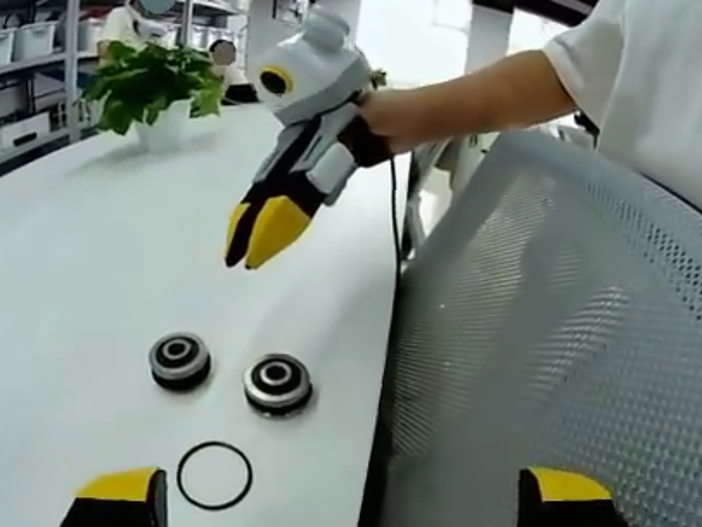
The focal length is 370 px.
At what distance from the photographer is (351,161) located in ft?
0.80

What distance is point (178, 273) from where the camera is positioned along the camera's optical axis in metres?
0.34

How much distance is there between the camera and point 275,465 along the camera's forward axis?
0.18 metres

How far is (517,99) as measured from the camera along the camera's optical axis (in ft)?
1.01

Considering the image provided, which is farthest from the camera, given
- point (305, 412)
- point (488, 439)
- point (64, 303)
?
point (64, 303)

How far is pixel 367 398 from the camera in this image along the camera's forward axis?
0.23 meters

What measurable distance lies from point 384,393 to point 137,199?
0.48 m

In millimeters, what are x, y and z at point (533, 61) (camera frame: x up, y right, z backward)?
(212, 181, -299)

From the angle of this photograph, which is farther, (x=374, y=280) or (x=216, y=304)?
(x=374, y=280)

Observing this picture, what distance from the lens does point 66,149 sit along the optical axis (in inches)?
37.41

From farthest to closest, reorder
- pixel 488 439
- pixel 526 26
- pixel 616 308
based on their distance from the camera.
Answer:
1. pixel 526 26
2. pixel 488 439
3. pixel 616 308

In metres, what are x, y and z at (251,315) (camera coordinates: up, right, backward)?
(-0.042, -0.083, -0.294)

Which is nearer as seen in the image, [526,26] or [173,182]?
[173,182]

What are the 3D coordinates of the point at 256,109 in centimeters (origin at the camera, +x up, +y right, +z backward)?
(70.9, -42.6, -153.3)

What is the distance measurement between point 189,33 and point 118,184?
10.408ft

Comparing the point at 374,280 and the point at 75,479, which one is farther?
the point at 374,280

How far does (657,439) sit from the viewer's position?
2.98 inches

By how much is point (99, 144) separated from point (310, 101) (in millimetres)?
1109

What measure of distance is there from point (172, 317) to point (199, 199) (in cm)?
28.3

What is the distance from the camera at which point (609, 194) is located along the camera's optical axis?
164 millimetres

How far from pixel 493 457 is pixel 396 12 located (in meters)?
5.82

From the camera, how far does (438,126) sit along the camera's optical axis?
0.31 metres

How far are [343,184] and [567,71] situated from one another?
26.0cm
